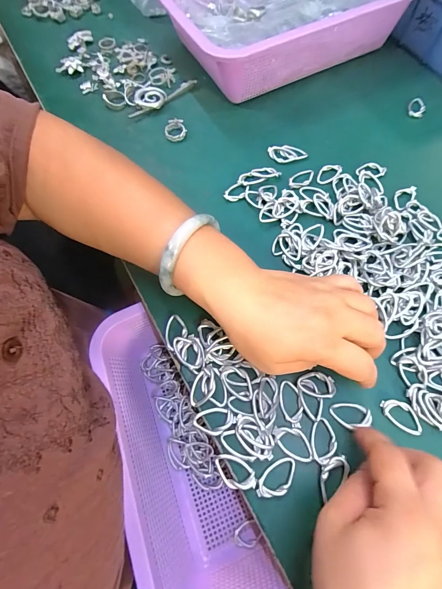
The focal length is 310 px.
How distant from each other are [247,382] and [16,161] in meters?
0.23

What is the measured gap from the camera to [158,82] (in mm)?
387

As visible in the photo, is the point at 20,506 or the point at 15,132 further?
the point at 15,132

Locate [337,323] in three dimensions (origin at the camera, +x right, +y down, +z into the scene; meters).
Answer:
(0.079, 0.019, 0.204)

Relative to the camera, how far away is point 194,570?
292 mm

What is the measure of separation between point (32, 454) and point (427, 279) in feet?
1.04

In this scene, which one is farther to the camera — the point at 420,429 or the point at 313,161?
the point at 313,161

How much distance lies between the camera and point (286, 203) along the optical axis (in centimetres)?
31.1

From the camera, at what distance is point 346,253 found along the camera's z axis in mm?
279

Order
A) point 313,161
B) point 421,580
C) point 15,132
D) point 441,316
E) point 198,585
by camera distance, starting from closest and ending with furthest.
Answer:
point 421,580 < point 15,132 < point 441,316 < point 198,585 < point 313,161

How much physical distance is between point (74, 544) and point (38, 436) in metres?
0.06

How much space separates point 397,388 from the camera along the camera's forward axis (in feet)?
0.81

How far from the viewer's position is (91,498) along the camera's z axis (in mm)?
186

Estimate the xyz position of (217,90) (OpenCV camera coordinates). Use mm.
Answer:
(-3, -262, 382)

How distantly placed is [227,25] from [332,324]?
40.3 cm

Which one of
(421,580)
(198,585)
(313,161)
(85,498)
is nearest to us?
(421,580)

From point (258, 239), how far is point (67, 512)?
24.4 centimetres

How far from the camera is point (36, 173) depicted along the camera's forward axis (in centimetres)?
22.5

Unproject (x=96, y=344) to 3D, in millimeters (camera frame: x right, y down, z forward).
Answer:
(-116, 46, 310)

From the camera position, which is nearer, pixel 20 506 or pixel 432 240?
pixel 20 506

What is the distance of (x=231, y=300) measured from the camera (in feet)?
0.69

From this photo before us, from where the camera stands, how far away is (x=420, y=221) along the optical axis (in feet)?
0.96

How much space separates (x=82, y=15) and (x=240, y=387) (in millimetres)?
574
